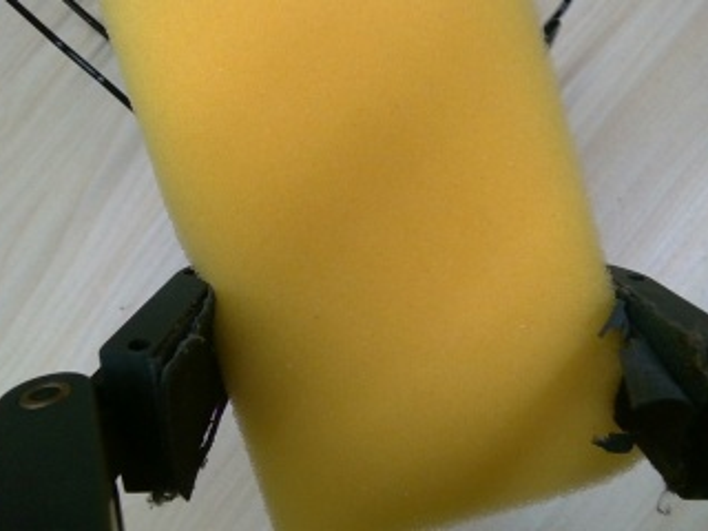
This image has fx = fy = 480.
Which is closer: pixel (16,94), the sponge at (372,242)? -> sponge at (372,242)
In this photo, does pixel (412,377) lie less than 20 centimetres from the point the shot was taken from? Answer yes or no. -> yes
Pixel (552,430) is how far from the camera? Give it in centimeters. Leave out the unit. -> 8.0
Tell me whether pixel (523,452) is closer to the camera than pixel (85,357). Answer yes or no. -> yes
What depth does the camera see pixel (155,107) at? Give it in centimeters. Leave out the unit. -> 8.6
